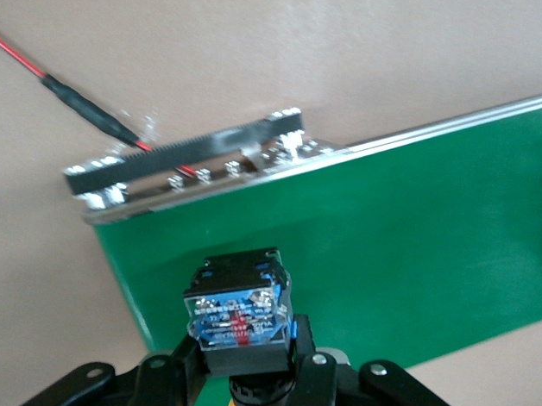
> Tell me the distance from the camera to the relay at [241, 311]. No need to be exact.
That's 12 centimeters.
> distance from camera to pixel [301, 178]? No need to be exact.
Its depth is about 17 centimeters.
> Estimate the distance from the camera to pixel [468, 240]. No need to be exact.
It's roughly 20 centimeters from the lens.
